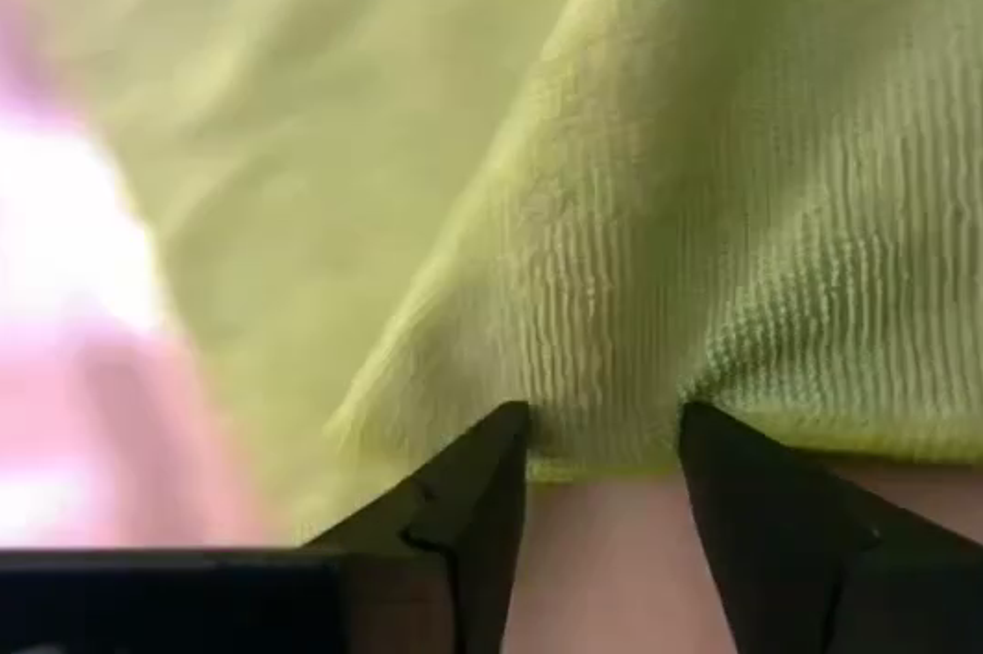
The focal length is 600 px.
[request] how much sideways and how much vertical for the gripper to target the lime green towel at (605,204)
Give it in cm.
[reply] 0.3cm left; 4.1cm up
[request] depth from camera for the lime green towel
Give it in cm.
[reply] 9.6cm
